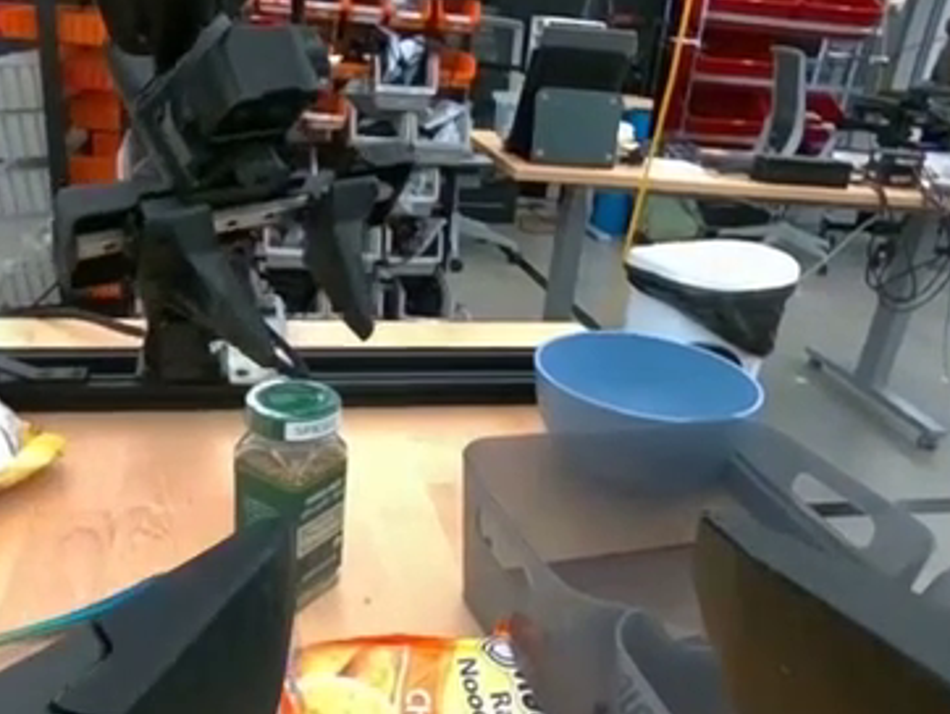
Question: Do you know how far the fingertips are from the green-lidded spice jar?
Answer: 11.1 inches

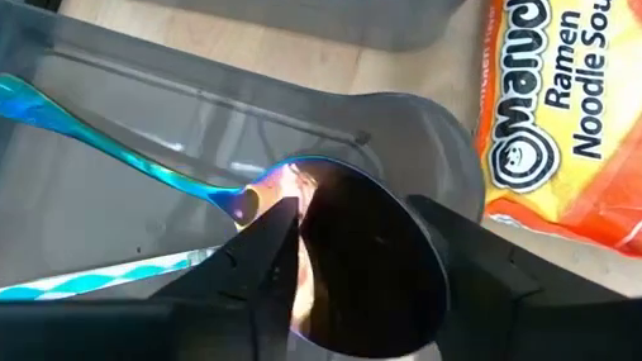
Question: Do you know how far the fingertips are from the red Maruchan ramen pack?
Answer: 3.3 inches

